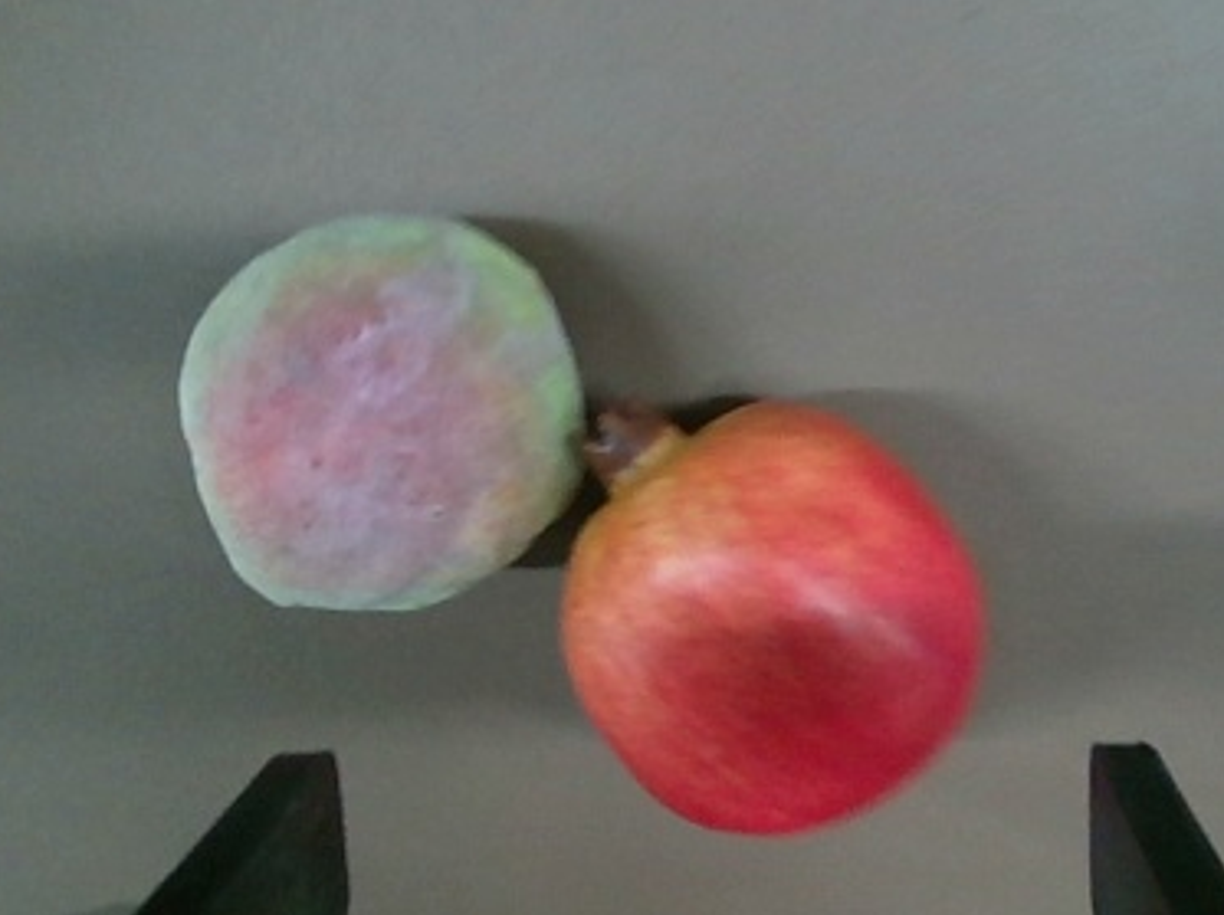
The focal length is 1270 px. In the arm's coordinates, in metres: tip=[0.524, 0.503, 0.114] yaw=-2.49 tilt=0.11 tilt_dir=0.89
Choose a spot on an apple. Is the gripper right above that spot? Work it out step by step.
Apple: at (772, 621)
Spot straight below the gripper: (770, 614)
Gap right in the picture ≈ 0.001 m
Gap up in the picture ≈ -0.001 m
Picture right, in the arm's axes = (cos(yaw), sin(yaw)) = (cos(-2.49), sin(-2.49)) = (-0.795, -0.606)
Picture up, in the arm's axes = (-sin(yaw), cos(yaw)) = (0.606, -0.795)
Move = gap right × picture right + gap up × picture up = 0.001 × (-0.795, -0.606) + (-0.001) × (0.606, -0.795) = (-0.001, 0.000) m
Target = tip + move = (0.524, 0.503) + (-0.001, 0.000) = (0.523, 0.503) m
Length of the move = √((-0.001)² + 0.000²) = 0.001 m
Lined up (within 0.02 m)? 0.001 < 0.02, so yes
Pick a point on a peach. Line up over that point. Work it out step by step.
Peach: at (379, 408)
Spot straight below the gripper: (770, 614)
Gap right in the picture ≈ -0.067 m
Gap up in the picture ≈ 0.036 m
Picture right, in the arm's axes = (cos(yaw), sin(yaw)) = (cos(-2.49), sin(-2.49)) = (-0.795, -0.606)
Picture up, in the arm's axes = (-sin(yaw), cos(yaw)) = (0.606, -0.795)
Move = gap right × picture right + gap up × picture up = -0.067 × (-0.795, -0.606) + 0.036 × (0.606, -0.795) = (0.075, 0.012) m
Target = tip + move = (0.524, 0.503) + (0.075, 0.012) = (0.599, 0.515) m
Length of the move = √(0.075² + 0.012²) = 0.076 m
Already lined up (within 0.02 m)? 0.076 ≥ 0.02, so no
